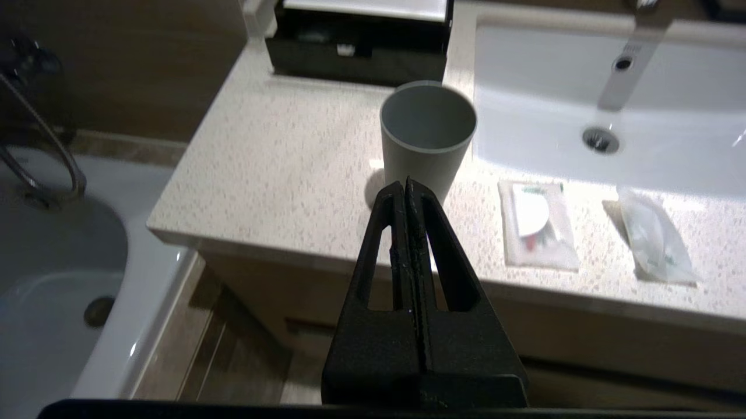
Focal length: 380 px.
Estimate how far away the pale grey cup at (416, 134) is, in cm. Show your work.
Real size ≈ 7.3 cm
Endpoints: (380, 120), (464, 154)
Apparent size = √((464 − 380)² + (154 − 120)²) = 91 px
Distance = focal length × real size ÷ apparent size = 380 × 7.3 ÷ 91 = 30.5 cm
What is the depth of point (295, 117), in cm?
44.6
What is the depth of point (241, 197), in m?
0.389
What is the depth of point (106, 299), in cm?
98.7
